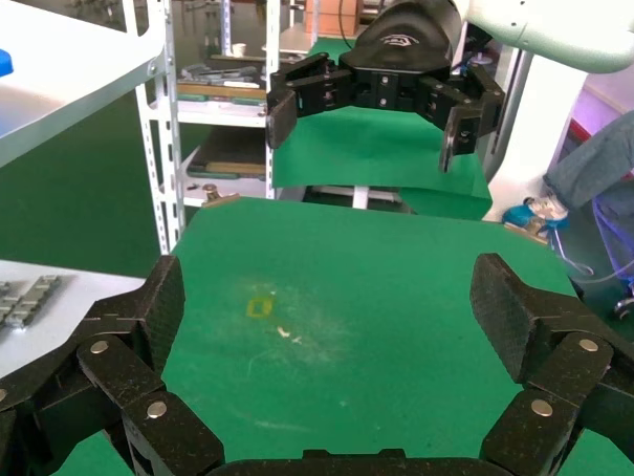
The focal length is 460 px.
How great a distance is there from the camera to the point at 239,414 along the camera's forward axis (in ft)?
1.491

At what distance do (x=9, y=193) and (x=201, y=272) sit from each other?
2.370 meters

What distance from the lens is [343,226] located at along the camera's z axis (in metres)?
0.763

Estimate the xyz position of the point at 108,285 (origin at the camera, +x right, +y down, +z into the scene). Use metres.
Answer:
(-0.361, 0.083, 0.769)

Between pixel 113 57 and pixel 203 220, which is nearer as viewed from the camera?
pixel 113 57

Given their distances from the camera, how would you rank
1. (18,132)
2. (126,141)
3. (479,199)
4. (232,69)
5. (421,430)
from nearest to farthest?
1. (18,132)
2. (421,430)
3. (479,199)
4. (232,69)
5. (126,141)

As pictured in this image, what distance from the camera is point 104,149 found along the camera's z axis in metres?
2.943

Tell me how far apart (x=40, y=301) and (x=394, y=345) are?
22.16 inches

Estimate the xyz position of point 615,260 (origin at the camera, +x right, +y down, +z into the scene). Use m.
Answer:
(1.475, 0.112, 2.315)

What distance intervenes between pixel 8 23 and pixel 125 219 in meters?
1.924

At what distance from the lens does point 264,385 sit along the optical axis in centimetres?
48.7

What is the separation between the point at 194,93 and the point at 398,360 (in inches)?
57.65

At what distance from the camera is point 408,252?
71.5 centimetres

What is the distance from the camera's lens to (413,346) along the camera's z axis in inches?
21.74

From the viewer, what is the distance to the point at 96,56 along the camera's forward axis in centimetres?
48.8

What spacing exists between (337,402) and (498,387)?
18.2cm

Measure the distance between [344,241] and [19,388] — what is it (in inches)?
25.40

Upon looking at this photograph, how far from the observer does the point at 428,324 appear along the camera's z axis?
1.923 feet

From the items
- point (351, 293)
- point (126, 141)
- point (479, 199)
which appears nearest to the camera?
point (351, 293)

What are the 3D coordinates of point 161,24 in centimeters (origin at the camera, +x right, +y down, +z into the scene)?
(-19.2, -26.4, 55.2)

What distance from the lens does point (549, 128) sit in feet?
6.642

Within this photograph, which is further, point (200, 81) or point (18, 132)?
point (200, 81)

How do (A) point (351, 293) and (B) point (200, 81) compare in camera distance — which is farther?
(B) point (200, 81)
